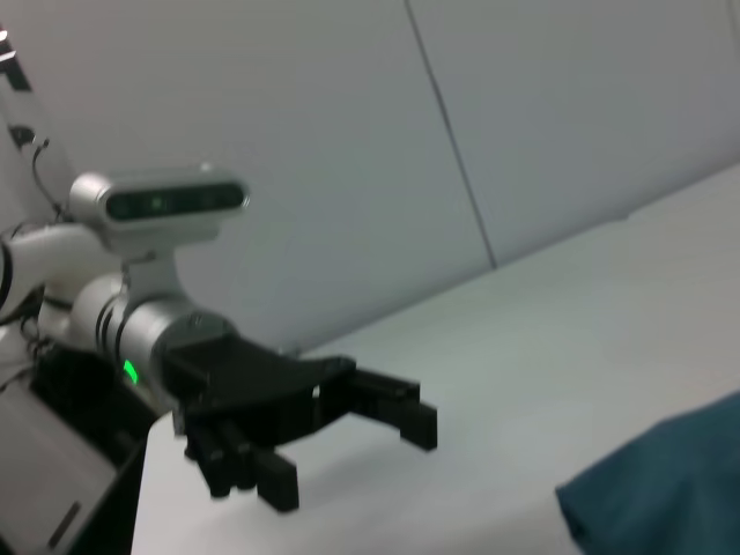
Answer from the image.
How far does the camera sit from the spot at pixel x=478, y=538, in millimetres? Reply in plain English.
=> Looking through the camera, the spot at pixel x=478, y=538 is about 400 mm away.
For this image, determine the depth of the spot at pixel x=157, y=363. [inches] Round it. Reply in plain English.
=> The spot at pixel x=157, y=363 has a depth from the camera of 16 in.
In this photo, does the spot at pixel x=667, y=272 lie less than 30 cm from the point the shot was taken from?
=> No.
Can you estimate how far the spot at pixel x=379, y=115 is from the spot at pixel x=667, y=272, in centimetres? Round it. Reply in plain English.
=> The straight-line distance between the spot at pixel x=667, y=272 and the spot at pixel x=379, y=115 is 35 cm.
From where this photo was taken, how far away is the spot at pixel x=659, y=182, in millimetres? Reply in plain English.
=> The distance from the camera to the spot at pixel x=659, y=182 is 883 mm.
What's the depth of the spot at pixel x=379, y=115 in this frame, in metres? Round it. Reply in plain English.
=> The depth of the spot at pixel x=379, y=115 is 0.79 m.
